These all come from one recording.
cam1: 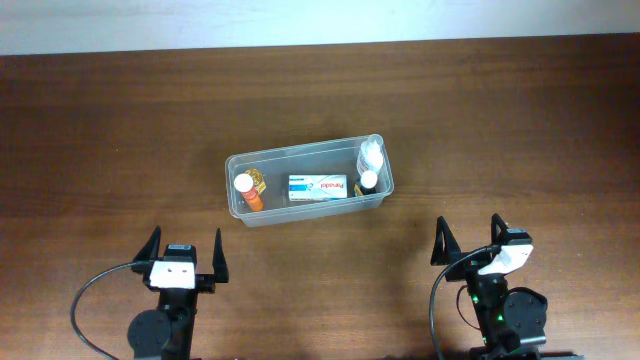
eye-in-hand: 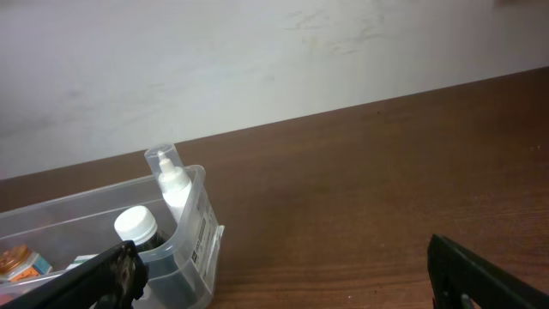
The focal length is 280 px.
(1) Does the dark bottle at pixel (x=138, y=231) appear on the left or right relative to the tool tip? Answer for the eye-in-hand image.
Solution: left
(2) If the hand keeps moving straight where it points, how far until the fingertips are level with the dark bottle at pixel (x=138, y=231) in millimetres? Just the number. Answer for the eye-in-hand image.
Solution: 111
